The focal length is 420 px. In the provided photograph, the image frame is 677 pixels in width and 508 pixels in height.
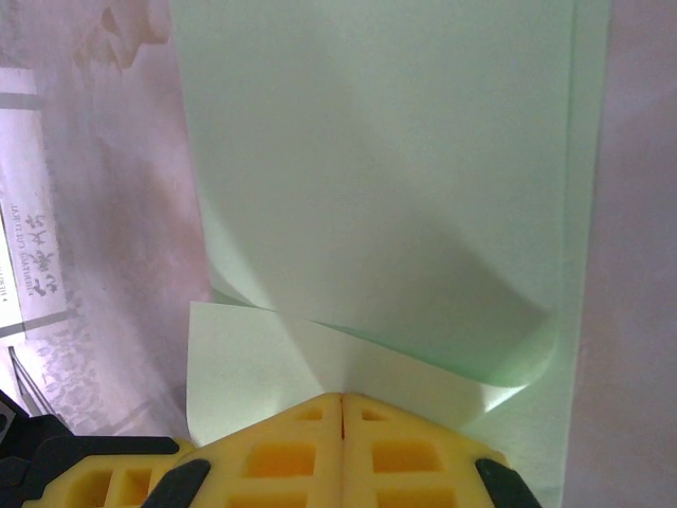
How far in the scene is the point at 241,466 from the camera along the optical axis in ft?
0.207

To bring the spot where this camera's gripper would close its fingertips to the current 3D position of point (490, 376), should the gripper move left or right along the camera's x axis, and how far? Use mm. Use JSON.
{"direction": "right", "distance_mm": 24}

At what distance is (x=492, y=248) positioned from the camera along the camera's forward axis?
0.063 m

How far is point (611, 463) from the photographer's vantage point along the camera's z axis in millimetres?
58

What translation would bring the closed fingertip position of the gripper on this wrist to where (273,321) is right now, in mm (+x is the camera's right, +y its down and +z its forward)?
(-17, -20, 12)

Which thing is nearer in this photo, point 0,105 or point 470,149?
point 470,149

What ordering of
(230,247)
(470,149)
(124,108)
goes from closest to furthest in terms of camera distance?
(470,149) → (230,247) → (124,108)

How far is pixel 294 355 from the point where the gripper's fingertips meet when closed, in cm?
1.8

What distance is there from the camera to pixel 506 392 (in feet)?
0.218

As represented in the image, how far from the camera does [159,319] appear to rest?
6.43 inches

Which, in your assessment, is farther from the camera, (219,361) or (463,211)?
(219,361)

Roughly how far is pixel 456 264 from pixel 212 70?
78 mm

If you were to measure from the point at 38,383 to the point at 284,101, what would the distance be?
50.4cm

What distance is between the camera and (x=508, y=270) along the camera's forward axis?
0.062 metres

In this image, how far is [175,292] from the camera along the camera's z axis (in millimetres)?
147

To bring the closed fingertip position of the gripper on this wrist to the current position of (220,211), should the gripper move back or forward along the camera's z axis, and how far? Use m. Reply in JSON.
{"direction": "forward", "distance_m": 0.021}

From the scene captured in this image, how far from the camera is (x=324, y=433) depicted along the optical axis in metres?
0.072

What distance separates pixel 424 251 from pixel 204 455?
0.049m

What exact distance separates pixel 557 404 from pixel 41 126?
0.873 ft

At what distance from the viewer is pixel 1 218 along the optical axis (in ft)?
1.212

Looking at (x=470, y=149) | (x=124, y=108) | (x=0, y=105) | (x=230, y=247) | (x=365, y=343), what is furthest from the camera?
(x=0, y=105)

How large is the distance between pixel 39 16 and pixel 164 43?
0.119 meters

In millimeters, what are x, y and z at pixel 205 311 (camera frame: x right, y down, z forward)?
(-41, 16, 127)

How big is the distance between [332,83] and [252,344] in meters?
0.070

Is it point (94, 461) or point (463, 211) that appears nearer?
point (463, 211)

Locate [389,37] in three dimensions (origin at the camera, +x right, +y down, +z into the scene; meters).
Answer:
(0.008, -0.036, 0.067)

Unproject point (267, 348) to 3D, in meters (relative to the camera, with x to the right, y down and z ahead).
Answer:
(-0.019, 0.023, 0.108)
